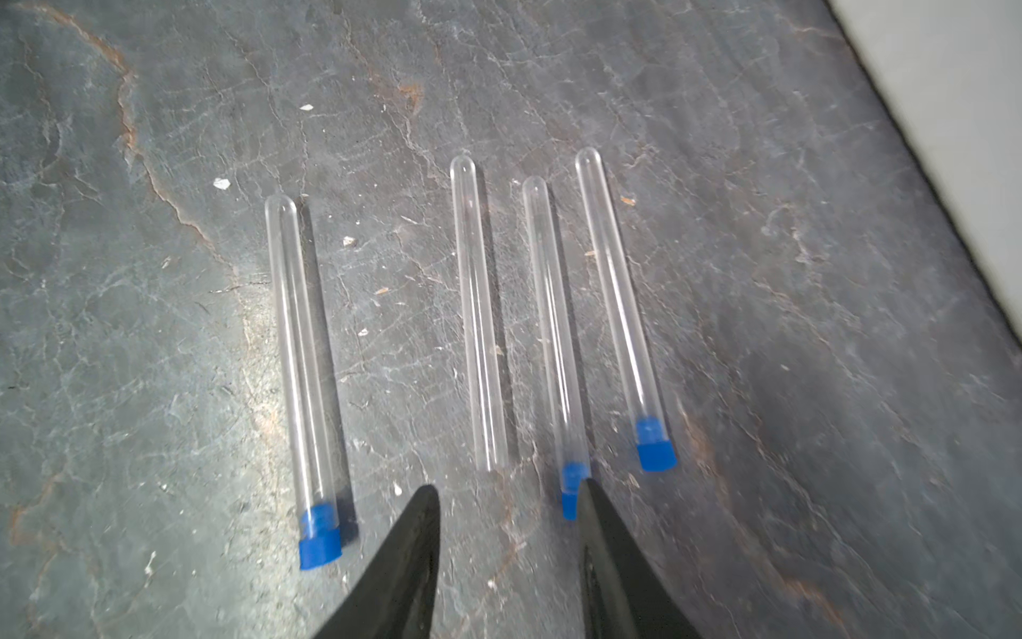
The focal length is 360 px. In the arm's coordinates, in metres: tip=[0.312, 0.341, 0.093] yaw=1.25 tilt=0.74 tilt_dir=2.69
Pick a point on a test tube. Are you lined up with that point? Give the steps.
Test tube: pixel (658, 458)
Spot straight below the gripper: (485, 470)
Error right in the image ≈ 0.080 m
Error up in the image ≈ 0.006 m
Image right, in the arm's axes = (cos(yaw), sin(yaw)) = (cos(1.25), sin(1.25)) = (0.315, 0.949)
Image up, in the arm's axes = (-sin(yaw), cos(yaw)) = (-0.949, 0.315)
Move = error right × image right + error up × image up = 0.080 × (0.315, 0.949) + 0.006 × (-0.949, 0.315) = (0.020, 0.078) m
New position = tip + move = (0.312, 0.341) + (0.020, 0.078) = (0.332, 0.419) m
Length of the move = √(0.020² + 0.078²) = 0.081 m
Lined up (within 0.02 m)? 0.081 ≥ 0.02, so no
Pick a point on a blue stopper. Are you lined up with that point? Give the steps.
Blue stopper: pixel (321, 531)
Spot straight below the gripper: (485, 470)
Error right in the image ≈ -0.069 m
Error up in the image ≈ -0.021 m
Image right, in the arm's axes = (cos(yaw), sin(yaw)) = (cos(1.25), sin(1.25)) = (0.315, 0.949)
Image up, in the arm's axes = (-sin(yaw), cos(yaw)) = (-0.949, 0.315)
Move = error right × image right + error up × image up = -0.069 × (0.315, 0.949) + (-0.021) × (-0.949, 0.315) = (-0.002, -0.072) m
New position = tip + move = (0.312, 0.341) + (-0.002, -0.072) = (0.310, 0.269) m
Length of the move = √((-0.002)² + (-0.072)²) = 0.072 m
Lined up (within 0.02 m)? 0.072 ≥ 0.02, so no
